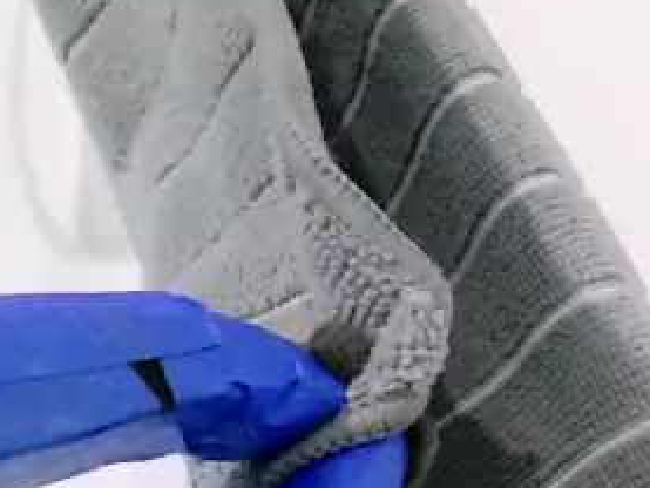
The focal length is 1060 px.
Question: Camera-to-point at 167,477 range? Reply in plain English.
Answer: The camera is 285 mm from the point at 167,477.

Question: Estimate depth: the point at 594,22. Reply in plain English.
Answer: Around 206 mm.

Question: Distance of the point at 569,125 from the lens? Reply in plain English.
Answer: 209 mm from the camera.

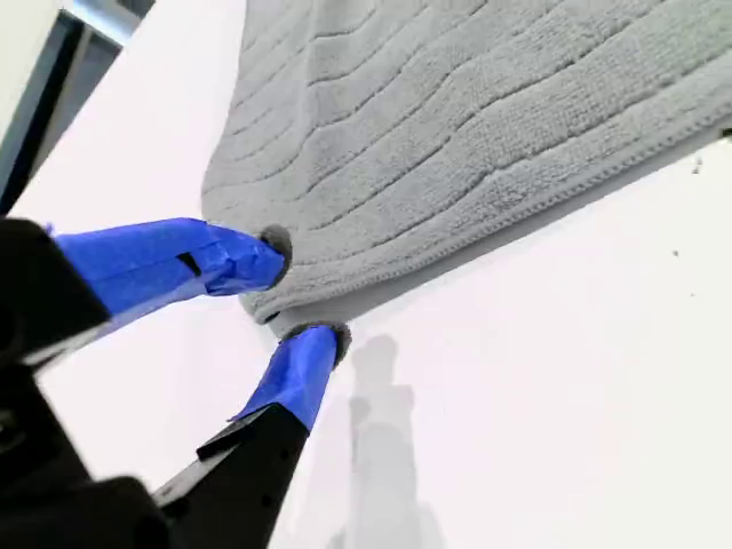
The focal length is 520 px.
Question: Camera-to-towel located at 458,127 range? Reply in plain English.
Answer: The camera is 170 mm from the towel located at 458,127.

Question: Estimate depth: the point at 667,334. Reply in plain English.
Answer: Around 112 mm.

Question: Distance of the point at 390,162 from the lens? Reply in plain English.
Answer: 188 mm from the camera.

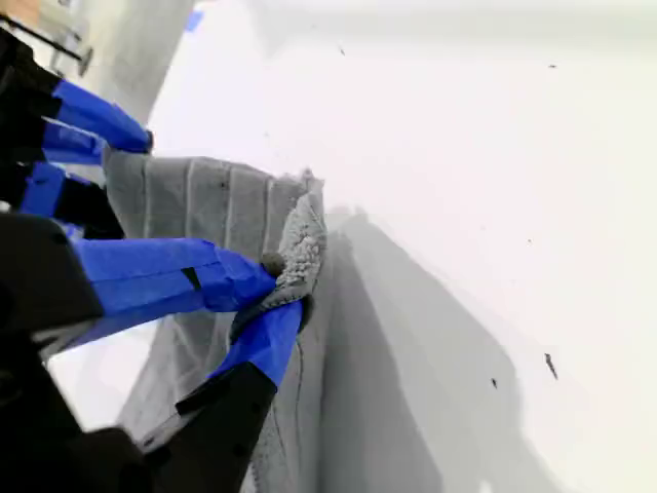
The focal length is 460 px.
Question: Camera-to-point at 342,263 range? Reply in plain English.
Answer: The camera is 251 mm from the point at 342,263.

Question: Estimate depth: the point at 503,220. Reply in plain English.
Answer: Around 194 mm.

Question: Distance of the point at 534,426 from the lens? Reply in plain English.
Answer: 169 mm from the camera.

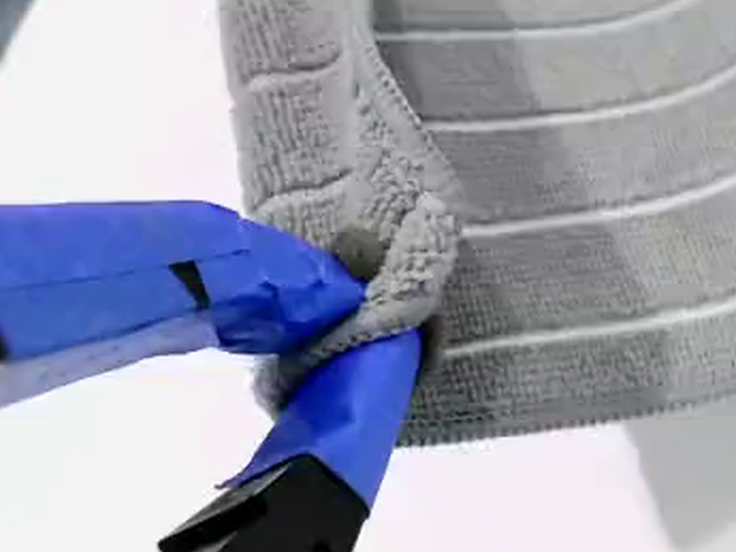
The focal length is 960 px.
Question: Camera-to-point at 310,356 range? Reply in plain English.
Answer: The camera is 130 mm from the point at 310,356.

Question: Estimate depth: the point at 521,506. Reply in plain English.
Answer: Around 239 mm.

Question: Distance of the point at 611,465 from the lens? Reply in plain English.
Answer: 220 mm from the camera.

